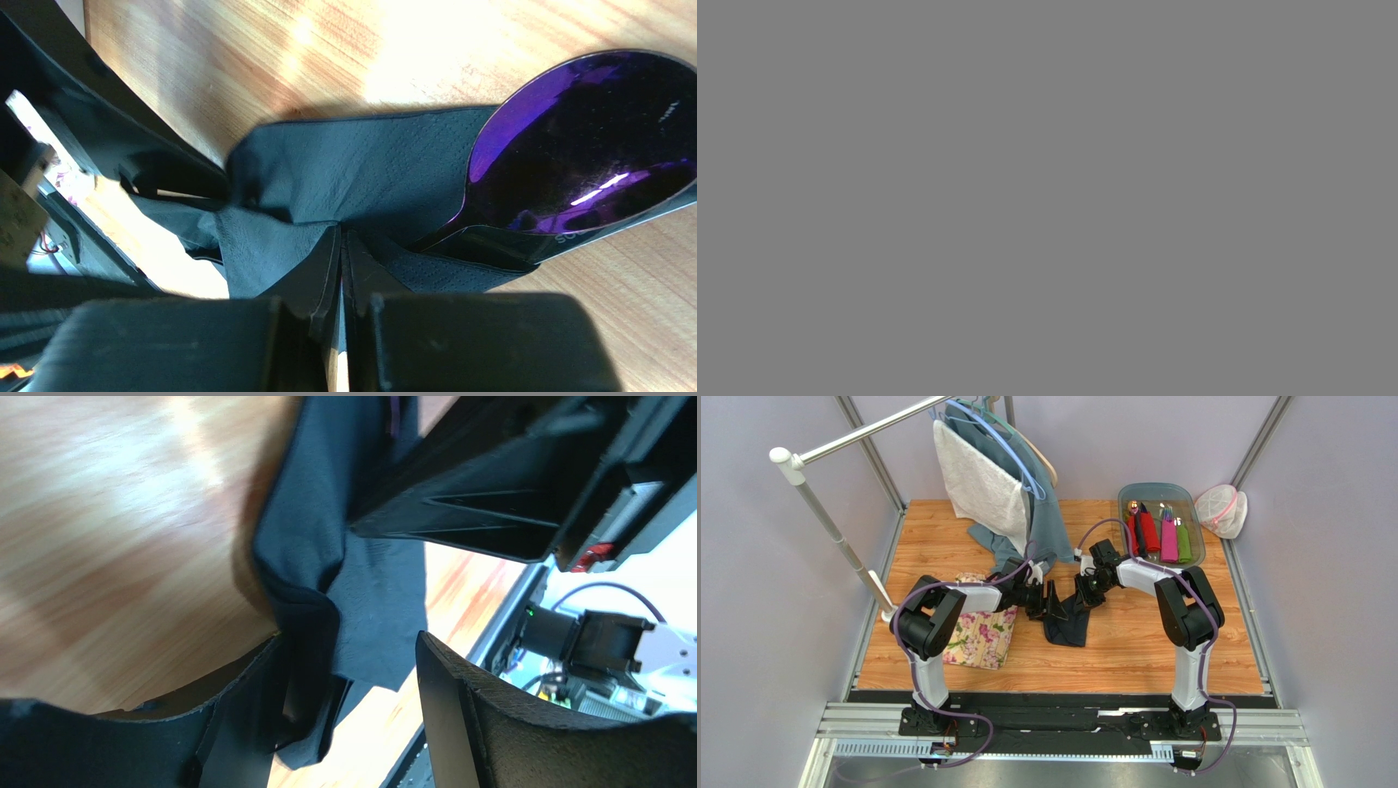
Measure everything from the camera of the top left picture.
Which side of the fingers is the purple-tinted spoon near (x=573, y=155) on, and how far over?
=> Estimate: 5.6 cm to the right.
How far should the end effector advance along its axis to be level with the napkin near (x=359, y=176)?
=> 0.5 cm forward.
